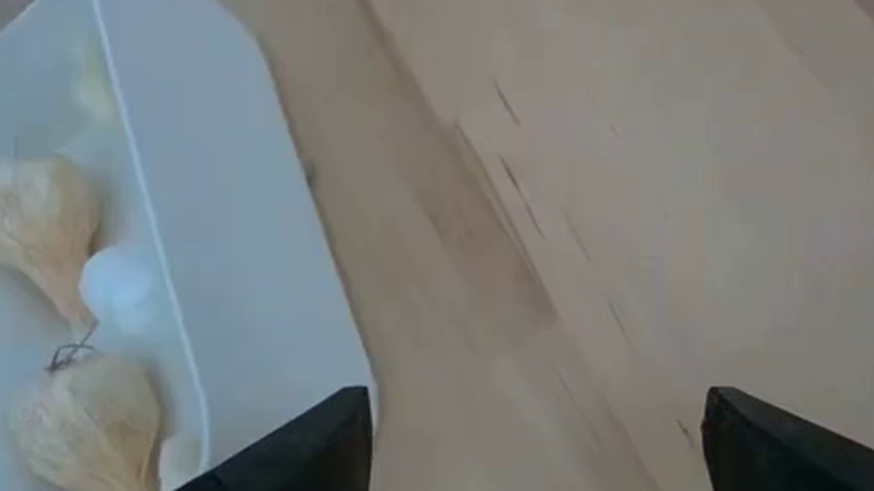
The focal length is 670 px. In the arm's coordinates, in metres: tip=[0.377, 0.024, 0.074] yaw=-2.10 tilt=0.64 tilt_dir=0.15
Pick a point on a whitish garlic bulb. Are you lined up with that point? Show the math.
Whitish garlic bulb: at (37, 201)
Where the gripper would land, going straight down: (648, 403)
Error right in the picture: about -0.202 m
Error up in the picture: about 0.068 m
Picture right, in the arm's axes = (cos(yaw), sin(yaw)) = (cos(-2.10), sin(-2.10)) = (-0.505, -0.863)
Picture up, in the arm's axes = (-sin(yaw), cos(yaw)) = (0.863, -0.505)
Move = error right * picture right + error up * picture up = -0.202 * (-0.505, -0.863) + 0.068 * (0.863, -0.505) = (0.161, 0.140) m
Target = tip + move = (0.377, 0.024) + (0.161, 0.140) = (0.538, 0.164) m
Distance to move = sqrt(0.161^2 + 0.140^2) = 0.213 m
Lined up (within 0.02 m)? 0.213 >= 0.02, so no
